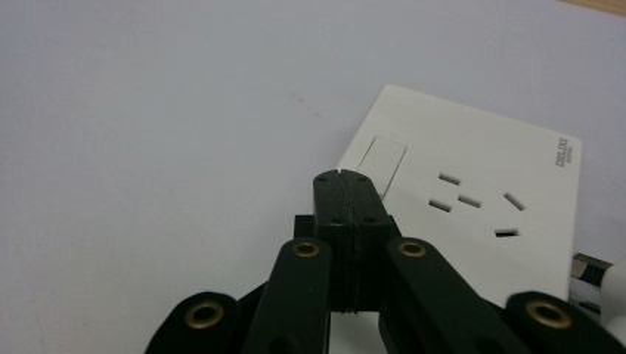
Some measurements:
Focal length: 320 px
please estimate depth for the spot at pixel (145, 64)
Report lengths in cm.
approx. 21.6 cm
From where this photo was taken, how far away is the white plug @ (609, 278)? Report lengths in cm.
approx. 9.4 cm
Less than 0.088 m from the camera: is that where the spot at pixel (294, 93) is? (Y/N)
N
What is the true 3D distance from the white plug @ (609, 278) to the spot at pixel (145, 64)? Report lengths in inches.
approx. 10.1 in
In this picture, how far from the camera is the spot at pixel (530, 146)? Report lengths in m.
approx. 0.128 m
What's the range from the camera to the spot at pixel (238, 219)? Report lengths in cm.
approx. 14.6 cm
